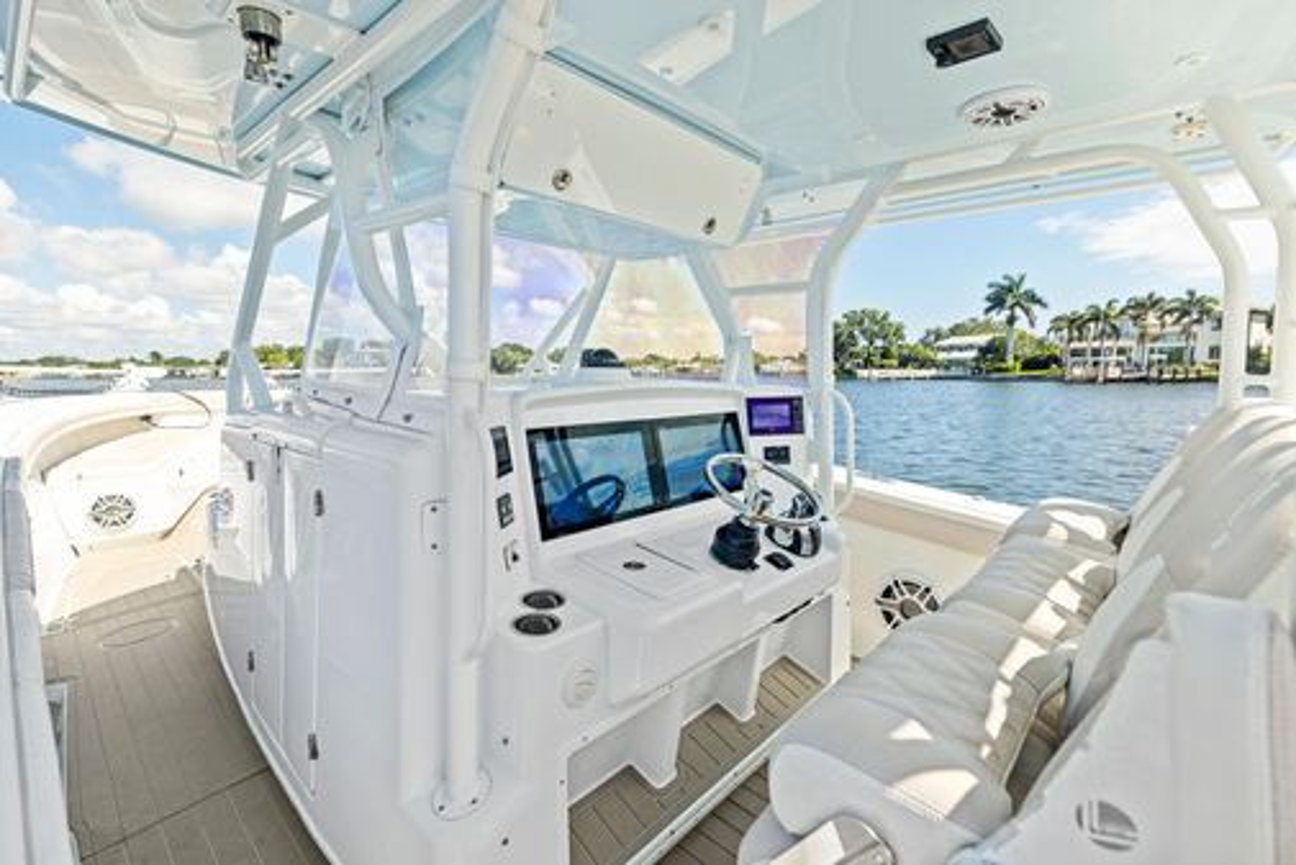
The estimated depth of the white upholstered seat cushion at (917, 737) from the camera is 4.0 feet.
The estimated depth of the white t-top support pole at (825, 319) from the camera is 8.1 feet.
The estimated depth of the white fiberglass console at (648, 571) from the camera is 5.4 feet.
